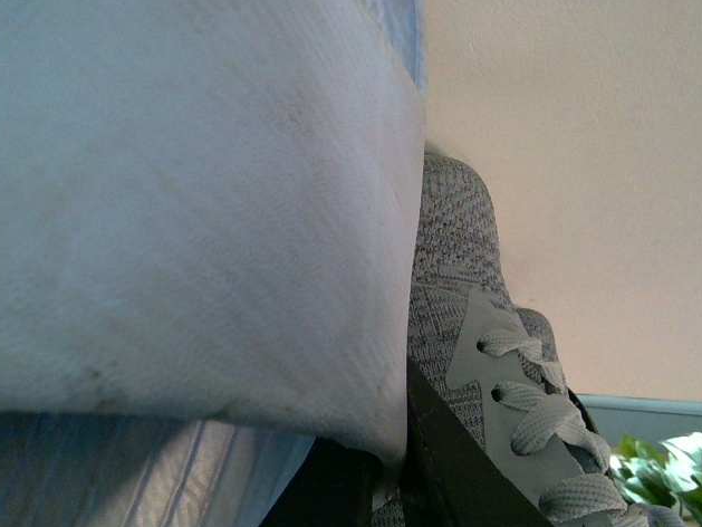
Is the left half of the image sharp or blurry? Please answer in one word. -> Blurry
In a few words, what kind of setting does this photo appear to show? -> An indoor room
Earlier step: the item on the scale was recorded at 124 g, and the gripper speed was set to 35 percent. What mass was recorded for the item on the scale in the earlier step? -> The recorded mass was 124 g.
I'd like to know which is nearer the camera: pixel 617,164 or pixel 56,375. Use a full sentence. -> Comparing how far pixel 617,164 and pixel 56,375 are from the camera, the nearer is pixel 56,375.
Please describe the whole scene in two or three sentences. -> A large expanse of pale fabric fills much of the left side of the view, with striped cloth below it. Beside it is a grey knit shoe with light laces, and dark gripper parts are visible at the bottom. A plain pale surface lies behind, and green and white leaves appear in the lower right corner.
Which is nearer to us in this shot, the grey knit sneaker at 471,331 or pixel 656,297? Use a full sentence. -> Between the grey knit sneaker at 471,331 and pixel 656,297, the one more in the foreground is the grey knit sneaker at 471,331.
